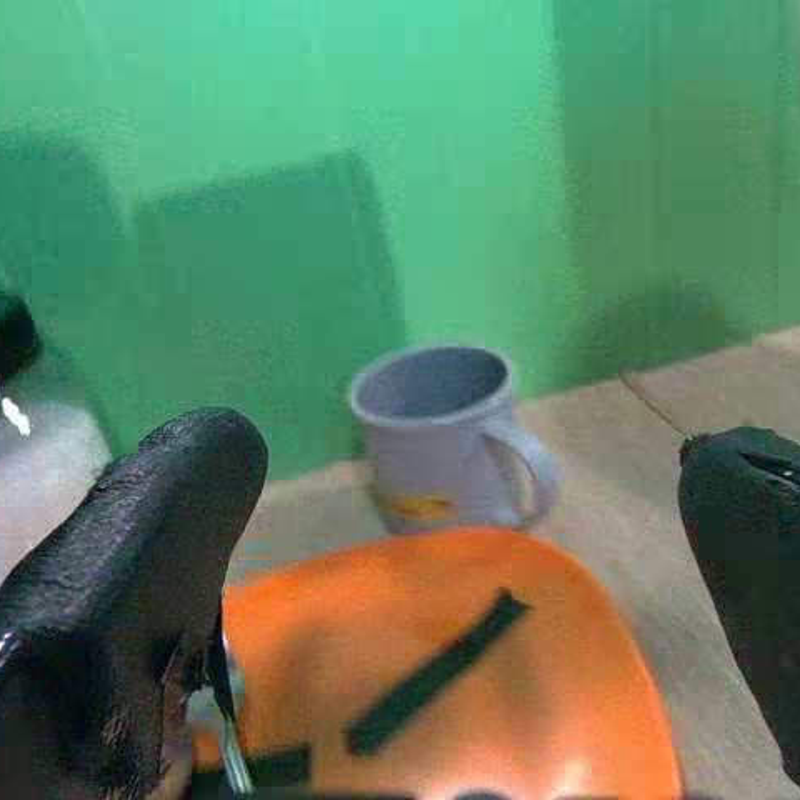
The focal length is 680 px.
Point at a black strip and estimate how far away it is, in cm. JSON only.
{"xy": [434, 672], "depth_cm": 27.4}
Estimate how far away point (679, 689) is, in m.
0.255
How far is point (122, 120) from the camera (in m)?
0.331
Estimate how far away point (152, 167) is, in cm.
34.3
